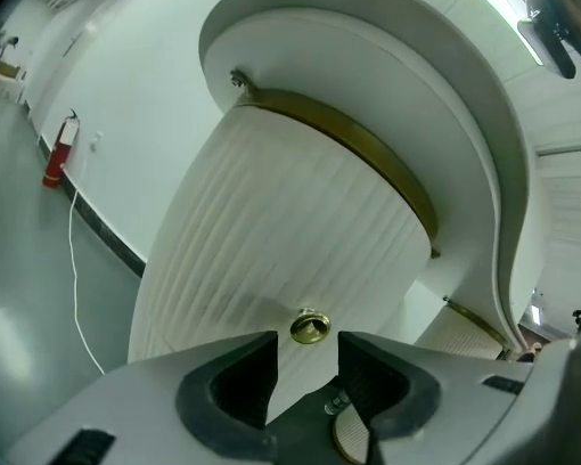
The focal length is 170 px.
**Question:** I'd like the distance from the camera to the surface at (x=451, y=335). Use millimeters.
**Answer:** Maybe 345 millimeters.

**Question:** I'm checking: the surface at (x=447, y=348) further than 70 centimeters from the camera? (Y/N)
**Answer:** N

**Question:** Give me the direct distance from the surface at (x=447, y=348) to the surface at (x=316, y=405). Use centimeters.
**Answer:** That's roughly 57.8 centimeters.

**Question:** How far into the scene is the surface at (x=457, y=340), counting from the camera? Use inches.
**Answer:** That's 12.6 inches.

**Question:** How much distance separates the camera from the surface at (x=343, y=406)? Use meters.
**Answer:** The surface at (x=343, y=406) sits about 0.475 meters away.

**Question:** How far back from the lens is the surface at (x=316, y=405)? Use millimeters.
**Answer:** Approximately 524 millimeters.

